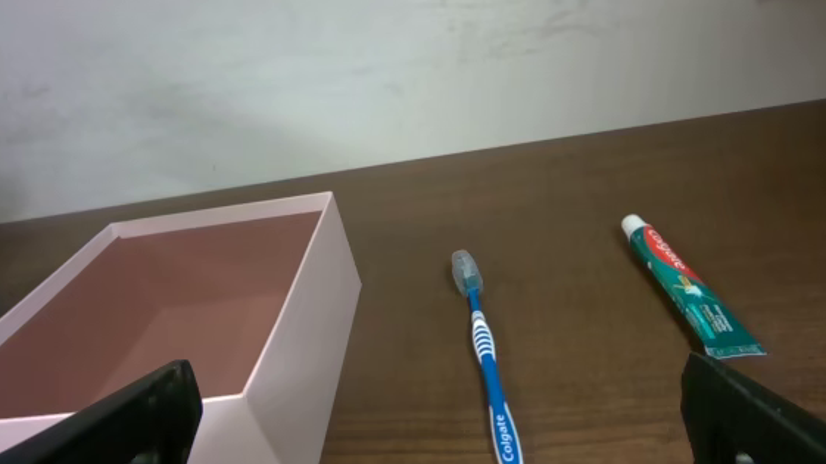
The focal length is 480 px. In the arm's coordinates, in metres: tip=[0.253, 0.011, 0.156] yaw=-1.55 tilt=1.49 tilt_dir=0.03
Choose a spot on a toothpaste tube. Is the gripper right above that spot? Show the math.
Toothpaste tube: pixel (728, 339)
Spot straight below the gripper: below the picture
Gap right in the picture ≈ 0.153 m
Gap up in the picture ≈ 0.143 m
Picture right, in the arm's axes = (cos(yaw), sin(yaw)) = (cos(-1.55), sin(-1.55)) = (0.021, -1.000)
Picture up, in the arm's axes = (-sin(yaw), cos(yaw)) = (1.000, 0.021)
Move = gap right × picture right + gap up × picture up = 0.153 × (0.021, -1.000) + 0.143 × (1.000, 0.021) = (0.146, -0.150) m
Goal = tip + move = (0.253, 0.011) + (0.146, -0.150) = (0.399, -0.139) m
Length of the move = √(0.146² + (-0.150)²) = 0.209 m
Lined up (within 0.02 m)? 0.209 ≥ 0.02, so no
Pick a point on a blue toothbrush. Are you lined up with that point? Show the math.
Blue toothbrush: pixel (468, 279)
Spot straight below the gripper: below the picture
Gap right in the picture ≈ 0.004 m
Gap up in the picture ≈ 0.227 m
Picture right, in the arm's axes = (cos(yaw), sin(yaw)) = (cos(-1.55), sin(-1.55)) = (0.021, -1.000)
Picture up, in the arm's axes = (-sin(yaw), cos(yaw)) = (1.000, 0.021)
Move = gap right × picture right + gap up × picture up = 0.004 × (0.021, -1.000) + 0.227 × (1.000, 0.021) = (0.227, 0.001) m
Goal = tip + move = (0.253, 0.011) + (0.227, 0.001) = (0.480, 0.012) m
Length of the move = √(0.227² + 0.001²) = 0.227 m
Lined up (within 0.02 m)? 0.227 ≥ 0.02, so no
